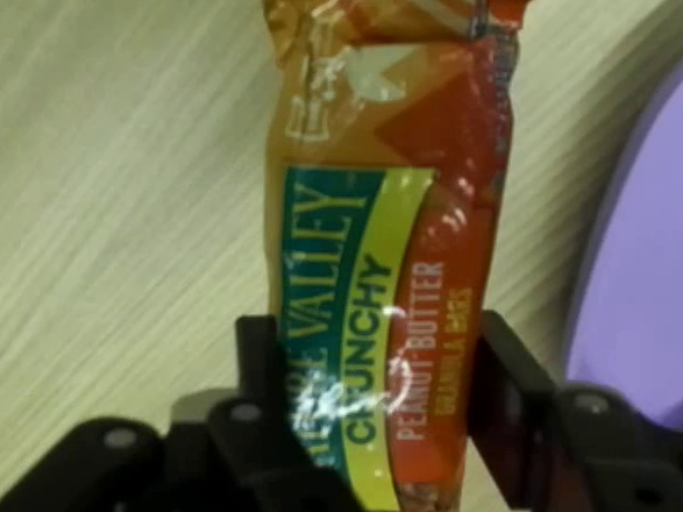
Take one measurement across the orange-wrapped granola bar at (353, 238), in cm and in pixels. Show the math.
Physical size ≈ 3.9 cm
Edge pixels: (264, 223), (490, 261)
Size in pixels = √((490 - 264)² + (261 - 223)²) = 229 px
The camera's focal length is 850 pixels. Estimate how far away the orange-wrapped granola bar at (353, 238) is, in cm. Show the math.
Depth = focal length × physical size / size in pixels = 850 × 3.9 / 229 = 14.5 cm
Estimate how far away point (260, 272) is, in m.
0.297
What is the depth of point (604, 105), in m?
0.272
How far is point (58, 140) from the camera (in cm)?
27.6
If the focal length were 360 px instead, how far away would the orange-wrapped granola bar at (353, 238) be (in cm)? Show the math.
Depth = focal length × physical size / size in pixels = 360 × 3.9 / 229 = 6.1 cm
